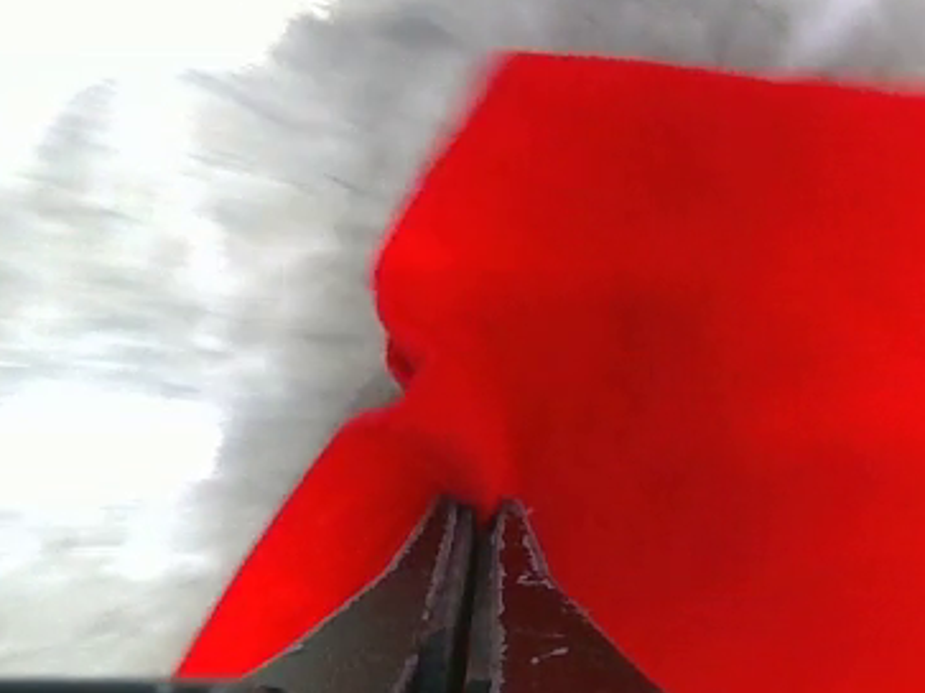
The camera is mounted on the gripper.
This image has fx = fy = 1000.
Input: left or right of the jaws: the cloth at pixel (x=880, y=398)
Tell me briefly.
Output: My answer: right.
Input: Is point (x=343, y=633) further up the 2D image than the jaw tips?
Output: No.
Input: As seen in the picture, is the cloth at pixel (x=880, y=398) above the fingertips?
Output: Yes.
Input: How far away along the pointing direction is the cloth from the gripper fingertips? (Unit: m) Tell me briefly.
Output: Roughly 0.029 metres ahead of the tips.
